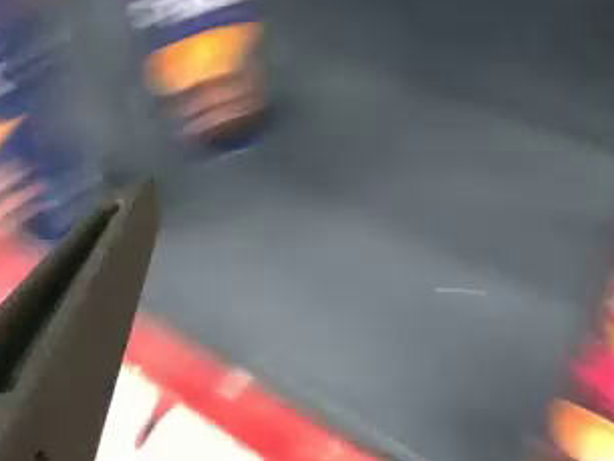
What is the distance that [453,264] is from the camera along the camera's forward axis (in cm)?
40.2

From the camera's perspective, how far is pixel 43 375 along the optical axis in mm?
83

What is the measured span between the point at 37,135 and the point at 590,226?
34.1cm

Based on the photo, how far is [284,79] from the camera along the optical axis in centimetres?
54.9

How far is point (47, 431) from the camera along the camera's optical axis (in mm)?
83

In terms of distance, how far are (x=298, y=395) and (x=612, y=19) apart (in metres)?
0.32

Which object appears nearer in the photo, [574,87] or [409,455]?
[409,455]

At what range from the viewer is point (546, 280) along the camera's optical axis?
390mm

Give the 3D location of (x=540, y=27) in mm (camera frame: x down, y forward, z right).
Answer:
(-144, 455, 166)

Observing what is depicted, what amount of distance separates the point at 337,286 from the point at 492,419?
4.64 inches

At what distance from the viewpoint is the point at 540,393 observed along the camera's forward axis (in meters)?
0.34

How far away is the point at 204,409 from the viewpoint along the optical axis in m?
0.35

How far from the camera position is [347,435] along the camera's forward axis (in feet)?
1.07

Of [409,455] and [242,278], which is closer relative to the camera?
[409,455]

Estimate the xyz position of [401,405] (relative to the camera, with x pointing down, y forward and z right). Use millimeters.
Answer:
(90, 336, 49)

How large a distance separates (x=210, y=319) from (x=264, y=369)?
0.05m

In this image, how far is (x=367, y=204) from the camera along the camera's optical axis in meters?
0.44

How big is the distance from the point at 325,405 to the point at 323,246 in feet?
0.37

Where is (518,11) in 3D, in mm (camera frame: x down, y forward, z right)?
(-155, 457, 150)

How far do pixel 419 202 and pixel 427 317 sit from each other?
0.10 meters

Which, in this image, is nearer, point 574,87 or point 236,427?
point 236,427
